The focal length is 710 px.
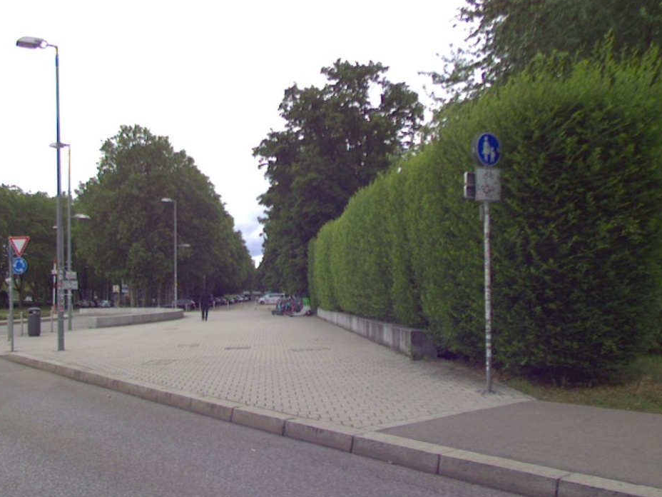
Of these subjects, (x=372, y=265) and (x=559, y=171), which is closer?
(x=559, y=171)

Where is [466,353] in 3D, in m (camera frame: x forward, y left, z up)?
(13.05, -2.40, -1.83)

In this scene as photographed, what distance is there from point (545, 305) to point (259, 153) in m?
34.8

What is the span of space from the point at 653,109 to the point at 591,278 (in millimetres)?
2085

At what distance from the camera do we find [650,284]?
9305 millimetres

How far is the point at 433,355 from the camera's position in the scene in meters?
12.9

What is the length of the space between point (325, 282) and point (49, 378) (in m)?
17.6

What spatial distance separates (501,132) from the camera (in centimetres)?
950

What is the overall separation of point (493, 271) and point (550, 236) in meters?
1.00

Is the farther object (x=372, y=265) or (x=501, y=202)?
(x=372, y=265)

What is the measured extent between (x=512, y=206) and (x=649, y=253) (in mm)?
1706

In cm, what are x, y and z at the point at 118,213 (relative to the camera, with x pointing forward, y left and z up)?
(7594, 2324, 368)

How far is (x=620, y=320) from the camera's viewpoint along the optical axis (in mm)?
9238

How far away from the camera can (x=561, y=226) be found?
9.20 m

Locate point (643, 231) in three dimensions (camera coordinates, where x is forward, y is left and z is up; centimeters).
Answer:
(923, -379, 20)

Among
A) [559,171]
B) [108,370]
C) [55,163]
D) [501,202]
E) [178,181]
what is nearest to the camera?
[559,171]

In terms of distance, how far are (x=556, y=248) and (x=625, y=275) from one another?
90cm

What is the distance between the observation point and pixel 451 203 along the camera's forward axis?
11662 mm

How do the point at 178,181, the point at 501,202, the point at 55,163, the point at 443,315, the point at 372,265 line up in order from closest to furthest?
1. the point at 501,202
2. the point at 443,315
3. the point at 372,265
4. the point at 55,163
5. the point at 178,181

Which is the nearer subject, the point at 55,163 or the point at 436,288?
the point at 436,288

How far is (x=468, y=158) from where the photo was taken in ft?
36.1

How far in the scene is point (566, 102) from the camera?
30.3ft

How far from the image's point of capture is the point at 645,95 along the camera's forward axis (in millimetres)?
9102
